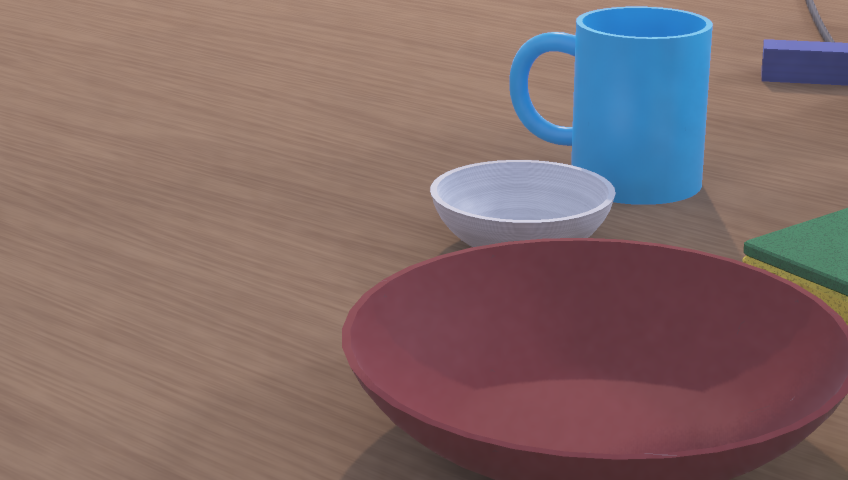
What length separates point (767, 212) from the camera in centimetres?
76.0

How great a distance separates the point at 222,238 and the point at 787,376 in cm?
29.0

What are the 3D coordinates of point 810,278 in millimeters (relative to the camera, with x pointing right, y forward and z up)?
(156, 627, -16)

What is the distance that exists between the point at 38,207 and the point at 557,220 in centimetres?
26.7

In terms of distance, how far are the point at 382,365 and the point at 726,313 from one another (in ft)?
0.451

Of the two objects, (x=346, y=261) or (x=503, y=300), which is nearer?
(x=503, y=300)

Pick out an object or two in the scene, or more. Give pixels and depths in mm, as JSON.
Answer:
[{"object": "mug", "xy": [630, 99], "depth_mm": 752}]

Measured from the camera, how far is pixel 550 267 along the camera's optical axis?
0.618m

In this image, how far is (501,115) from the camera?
0.911m

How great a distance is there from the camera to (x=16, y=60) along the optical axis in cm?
103.0

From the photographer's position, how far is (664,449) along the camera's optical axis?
1.753ft

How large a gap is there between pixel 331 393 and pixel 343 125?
1.099ft

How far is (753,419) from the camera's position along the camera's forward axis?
0.545 meters

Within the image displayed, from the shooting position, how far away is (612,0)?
3.897 ft

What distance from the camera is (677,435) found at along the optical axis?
21.40 inches

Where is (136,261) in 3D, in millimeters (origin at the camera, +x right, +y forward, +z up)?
(-131, 704, -10)

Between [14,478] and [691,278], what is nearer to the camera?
[14,478]

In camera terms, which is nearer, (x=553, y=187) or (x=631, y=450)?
(x=631, y=450)
